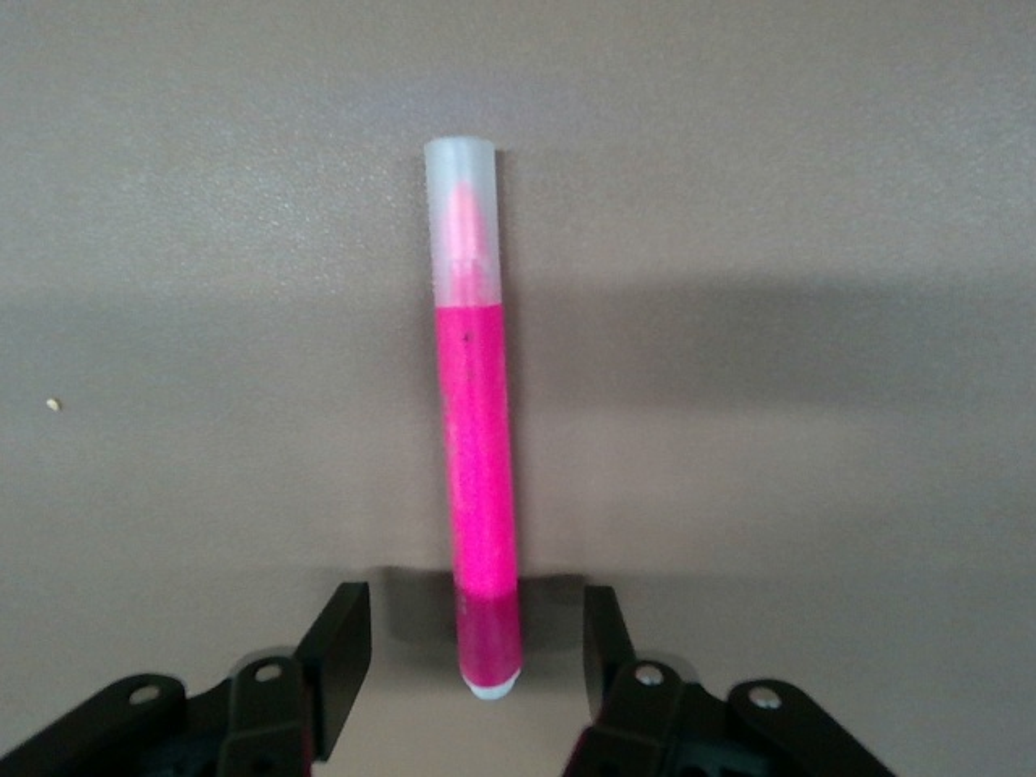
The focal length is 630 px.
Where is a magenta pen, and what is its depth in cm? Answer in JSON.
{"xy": [458, 162], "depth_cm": 13.6}
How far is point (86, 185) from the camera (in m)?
0.150
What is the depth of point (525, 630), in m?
0.166
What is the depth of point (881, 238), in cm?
14.2
